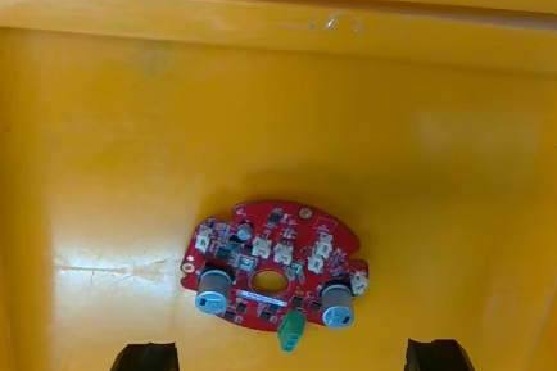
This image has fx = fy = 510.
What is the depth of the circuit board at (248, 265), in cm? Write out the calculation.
Physical size ~ 9.3 cm
Edges: (181, 265), (367, 265)
Size in the image = 367 - 181 = 186 px
Depth = focal length * physical size / size in the image = 510 * 9.3 / 186 = 25.5 cm
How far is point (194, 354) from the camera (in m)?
0.28
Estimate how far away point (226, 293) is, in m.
0.24
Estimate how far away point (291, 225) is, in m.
0.24
